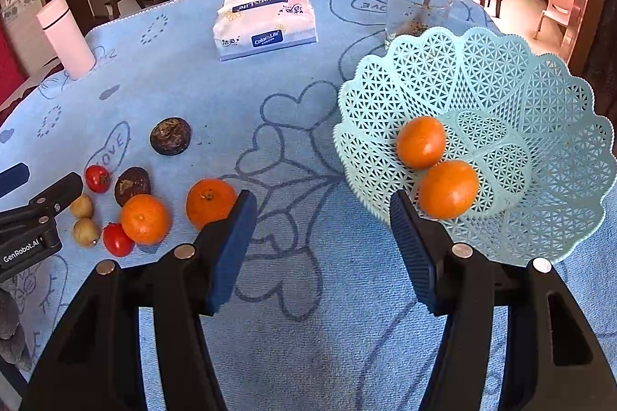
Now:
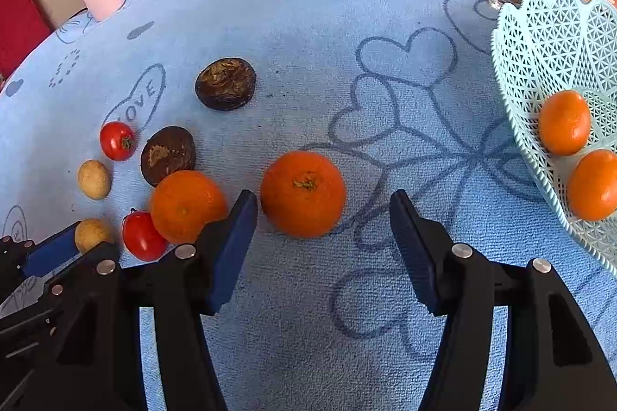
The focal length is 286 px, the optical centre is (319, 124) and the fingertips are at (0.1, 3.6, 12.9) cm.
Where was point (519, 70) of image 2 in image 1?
[383, 106]
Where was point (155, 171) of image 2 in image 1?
[124, 197]
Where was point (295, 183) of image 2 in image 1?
[201, 197]
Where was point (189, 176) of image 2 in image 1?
[145, 197]
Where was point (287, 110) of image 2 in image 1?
[210, 153]
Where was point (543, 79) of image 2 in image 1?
[414, 109]
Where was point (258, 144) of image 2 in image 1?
[191, 177]
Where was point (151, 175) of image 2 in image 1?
[121, 200]
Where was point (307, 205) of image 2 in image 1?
[209, 210]
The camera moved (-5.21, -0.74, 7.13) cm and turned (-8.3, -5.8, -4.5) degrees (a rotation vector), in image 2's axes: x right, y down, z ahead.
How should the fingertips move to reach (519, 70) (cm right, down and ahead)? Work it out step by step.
Match in image 1: (383, 106)
Lens distortion: too large to triangulate
Depth ≈ 14.8 cm
Right of the camera ≈ 12.8 cm
Down from the camera ≈ -3.5 cm
Offset = (right, down, depth) - fingertips = (12.8, -3.5, 14.8) - (0.1, 3.6, 12.9) = (12.7, -7.1, 1.9) cm
Would the fingertips close on that exact spot? no
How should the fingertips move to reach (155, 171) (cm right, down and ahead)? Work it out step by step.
Match in image 1: (124, 197)
Lens distortion: too large to triangulate
Depth ≈ 14.0 cm
Right of the camera ≈ -9.2 cm
Down from the camera ≈ 2.7 cm
Offset = (right, down, depth) - fingertips = (-9.2, 2.7, 14.0) - (0.1, 3.6, 12.9) = (-9.3, -0.9, 1.1) cm
Would the fingertips close on that exact spot? no
